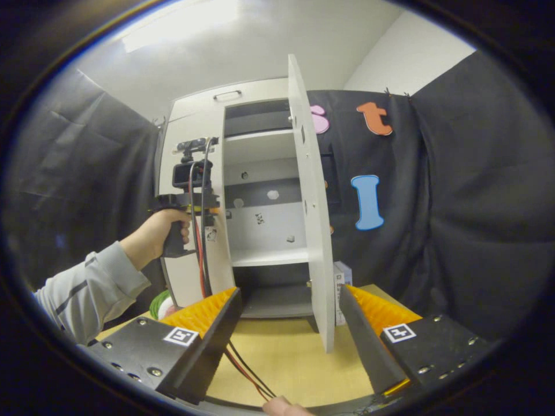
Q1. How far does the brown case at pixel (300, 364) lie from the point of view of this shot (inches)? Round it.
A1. I can't spot any brown case.

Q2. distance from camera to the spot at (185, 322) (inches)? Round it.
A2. about 3 inches

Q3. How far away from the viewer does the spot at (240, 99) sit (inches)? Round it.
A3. about 22 inches

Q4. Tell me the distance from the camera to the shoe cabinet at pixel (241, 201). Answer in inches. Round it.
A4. about 33 inches

